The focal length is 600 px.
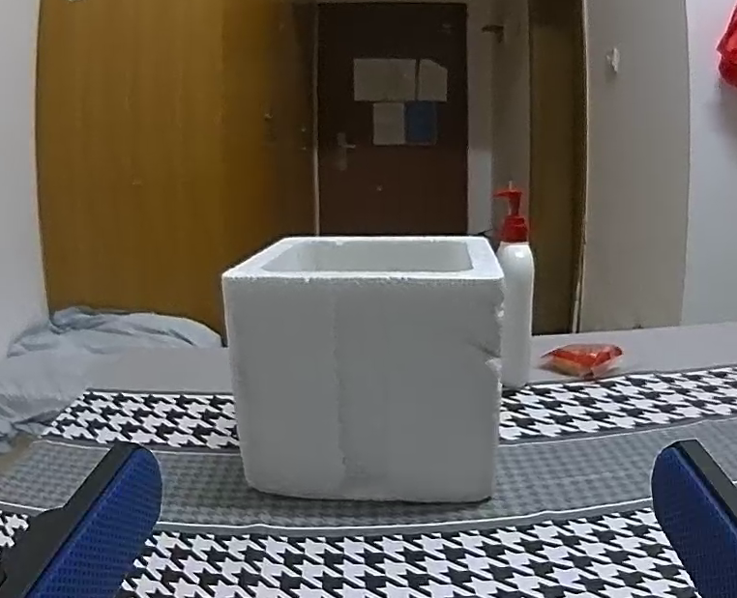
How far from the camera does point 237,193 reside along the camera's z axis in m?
1.74

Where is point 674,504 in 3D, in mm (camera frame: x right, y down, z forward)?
(57, 40, 97)

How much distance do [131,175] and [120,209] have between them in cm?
10.1

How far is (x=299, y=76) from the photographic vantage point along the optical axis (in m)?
3.13

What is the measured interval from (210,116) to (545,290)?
83.88 inches

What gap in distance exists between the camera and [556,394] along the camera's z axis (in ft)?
1.87

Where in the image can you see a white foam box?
[368,368]

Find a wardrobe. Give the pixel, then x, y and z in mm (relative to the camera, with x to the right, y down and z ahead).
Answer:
(169, 25), at (-555, -739, 1443)

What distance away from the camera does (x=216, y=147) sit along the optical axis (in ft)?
5.01

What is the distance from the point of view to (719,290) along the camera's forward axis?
149.6 centimetres

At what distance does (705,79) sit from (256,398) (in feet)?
5.05

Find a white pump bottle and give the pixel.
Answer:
(515, 310)

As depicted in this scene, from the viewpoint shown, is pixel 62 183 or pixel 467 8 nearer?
pixel 62 183

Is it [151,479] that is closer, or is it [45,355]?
[151,479]

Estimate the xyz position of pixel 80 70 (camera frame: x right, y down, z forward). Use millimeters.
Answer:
(-831, -639, 1468)

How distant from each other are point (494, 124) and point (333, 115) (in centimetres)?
110.2

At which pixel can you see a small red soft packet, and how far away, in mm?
(582,358), 606 mm

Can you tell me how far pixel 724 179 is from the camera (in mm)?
1423

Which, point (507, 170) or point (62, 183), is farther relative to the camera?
point (507, 170)

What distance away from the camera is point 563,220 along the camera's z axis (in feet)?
9.75

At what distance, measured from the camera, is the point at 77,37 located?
144.5 cm
